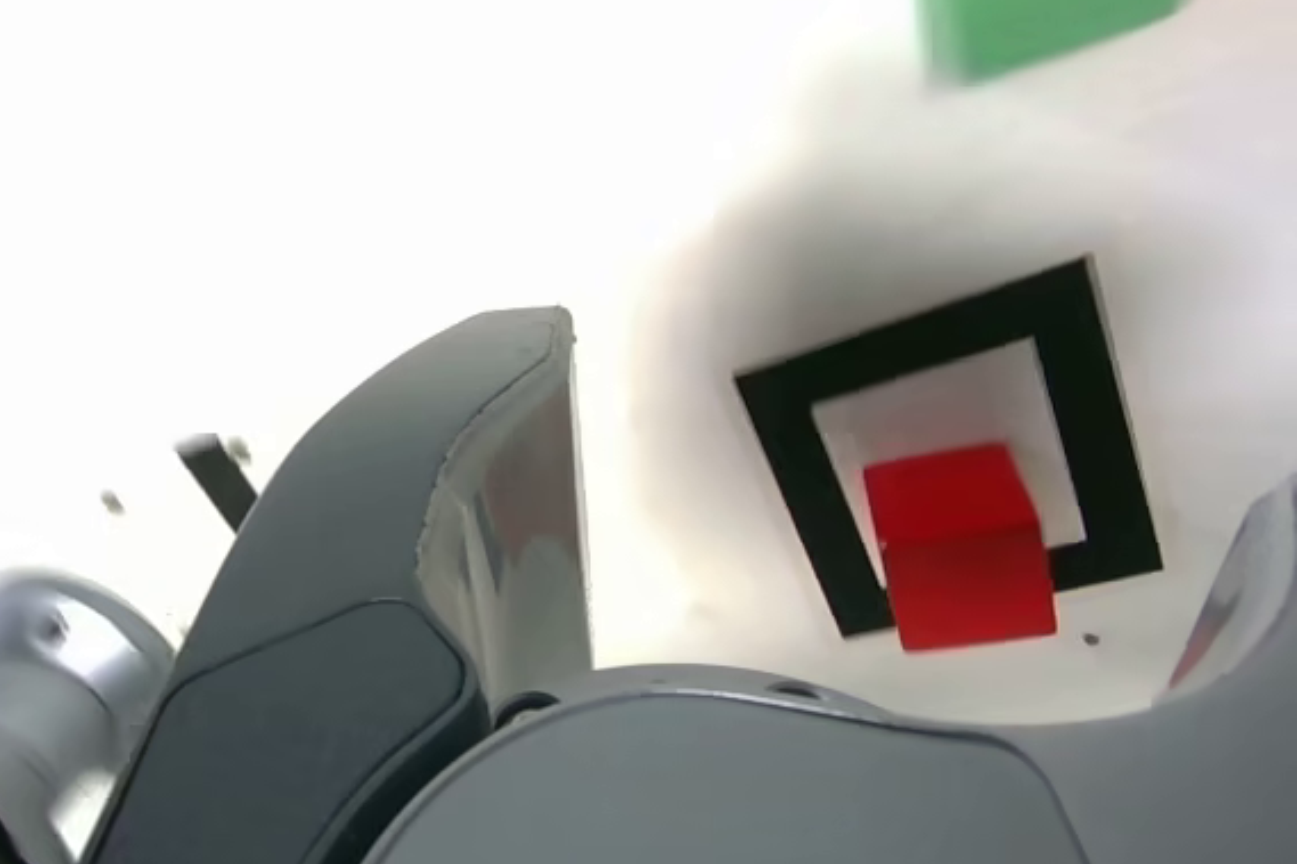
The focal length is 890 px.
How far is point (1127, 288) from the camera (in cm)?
23.0
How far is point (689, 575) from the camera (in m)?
0.299
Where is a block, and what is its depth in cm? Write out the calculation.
Position in the image: (960, 539)
Edges: (942, 451), (980, 642)
Size in pixels = √((980 - 942)² + (642 - 451)²) = 195 px
Physical size ≈ 5.4 cm
Depth = focal length · physical size / size in pixels = 890 · 5.4 / 195 = 24.6 cm
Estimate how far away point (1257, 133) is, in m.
0.209
